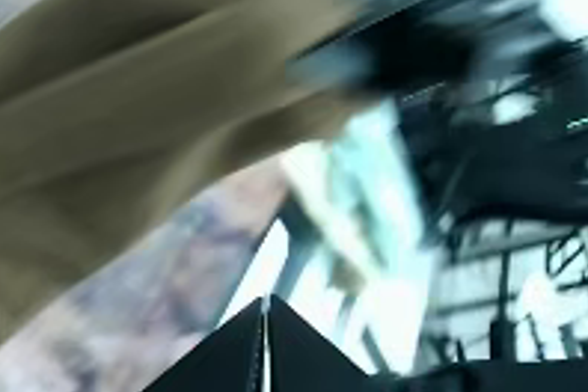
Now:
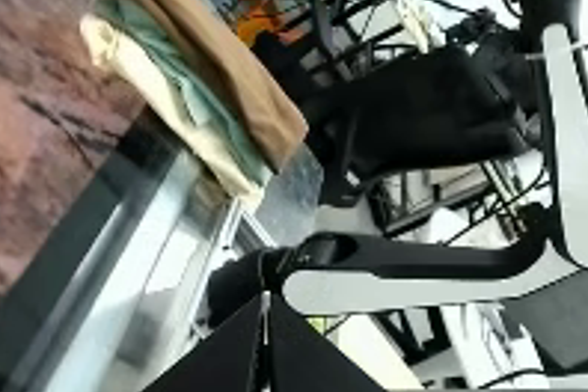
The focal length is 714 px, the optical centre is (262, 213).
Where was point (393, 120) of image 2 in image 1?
[501, 170]
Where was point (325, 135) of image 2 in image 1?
[427, 172]
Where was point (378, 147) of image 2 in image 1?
[480, 193]
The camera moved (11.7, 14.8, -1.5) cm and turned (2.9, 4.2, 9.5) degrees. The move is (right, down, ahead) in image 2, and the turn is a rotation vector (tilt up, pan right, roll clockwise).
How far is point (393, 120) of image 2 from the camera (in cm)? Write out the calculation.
Same point in image 1: (501, 170)
Lens distortion: small
Without the rotation = (501, 170) rotated by (-2.9, -4.2, -9.5) degrees = (437, 173)
Disparity in y = 173 - 120 = 53 px
Pixels from centre = 173 - 213 = -40 px
Depth = (focal length * move down - pixels from centre * move ahead) / disparity = (714 * 14.8 - (-40) * (-1.5)) / 53 = (10567.2 - 60) / 53 = 10507.2 / 53 = 198.2 cm
